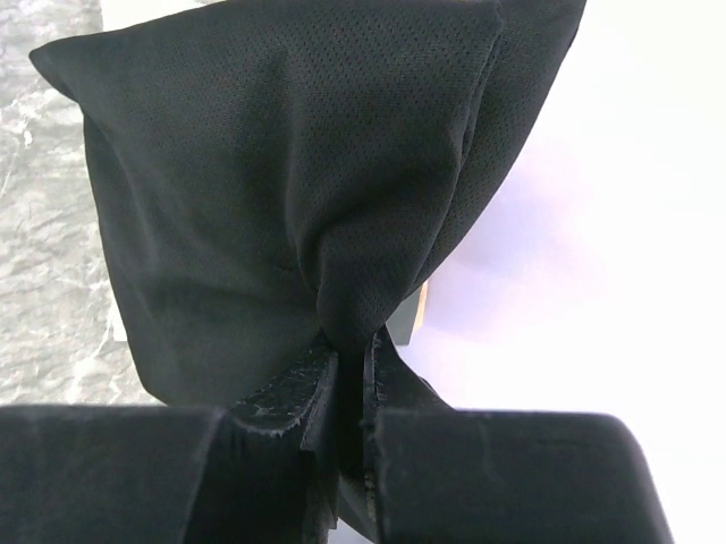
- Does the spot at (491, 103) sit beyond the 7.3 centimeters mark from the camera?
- yes
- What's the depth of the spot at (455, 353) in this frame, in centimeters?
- I'd estimate 43.3 centimeters.
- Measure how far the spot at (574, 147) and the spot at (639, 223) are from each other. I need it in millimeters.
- They're about 65 millimeters apart.
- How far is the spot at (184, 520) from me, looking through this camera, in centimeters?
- The camera is 3.0 centimeters from the spot at (184, 520).
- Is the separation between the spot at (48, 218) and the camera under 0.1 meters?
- no
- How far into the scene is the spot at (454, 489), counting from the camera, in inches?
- Roughly 1.2 inches from the viewpoint.
